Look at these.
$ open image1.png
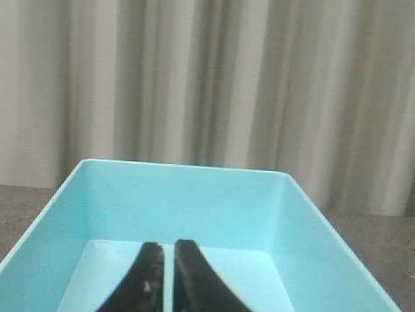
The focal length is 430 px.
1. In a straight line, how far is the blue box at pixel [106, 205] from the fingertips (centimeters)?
39.8 centimetres
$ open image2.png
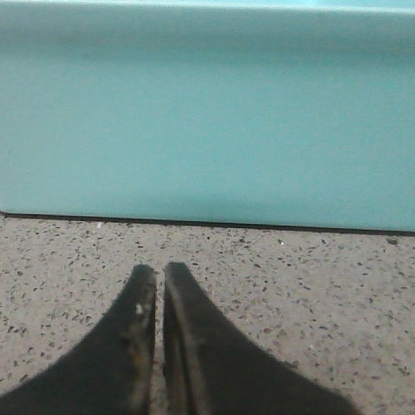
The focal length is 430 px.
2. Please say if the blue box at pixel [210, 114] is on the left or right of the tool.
right
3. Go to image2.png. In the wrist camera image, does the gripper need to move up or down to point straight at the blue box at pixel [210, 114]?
up
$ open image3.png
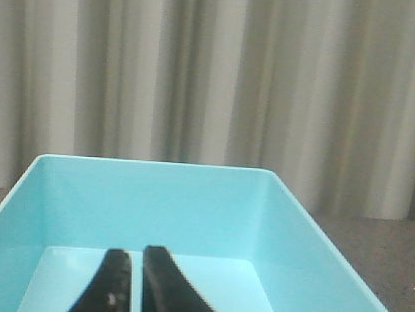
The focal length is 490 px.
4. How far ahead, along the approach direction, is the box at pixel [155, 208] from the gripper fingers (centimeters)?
36.3 centimetres
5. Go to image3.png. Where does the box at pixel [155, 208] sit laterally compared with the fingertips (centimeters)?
2.6 centimetres to the right
